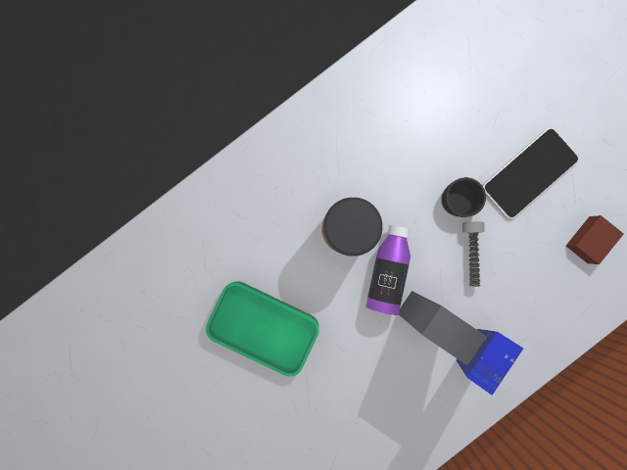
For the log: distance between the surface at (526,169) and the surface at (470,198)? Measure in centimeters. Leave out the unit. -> 9.3
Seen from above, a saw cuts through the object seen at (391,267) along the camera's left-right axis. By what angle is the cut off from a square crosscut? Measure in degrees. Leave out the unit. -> 15
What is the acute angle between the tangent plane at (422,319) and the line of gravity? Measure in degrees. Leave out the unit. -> 0
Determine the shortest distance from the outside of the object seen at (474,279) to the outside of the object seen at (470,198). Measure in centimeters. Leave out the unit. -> 0.8
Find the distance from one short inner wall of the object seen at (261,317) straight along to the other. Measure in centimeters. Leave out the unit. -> 14.6
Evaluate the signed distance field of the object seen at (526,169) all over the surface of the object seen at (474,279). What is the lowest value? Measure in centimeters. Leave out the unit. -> 3.6
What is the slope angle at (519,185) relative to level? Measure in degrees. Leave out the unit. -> 0
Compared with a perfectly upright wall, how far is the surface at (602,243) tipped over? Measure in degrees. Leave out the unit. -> 90
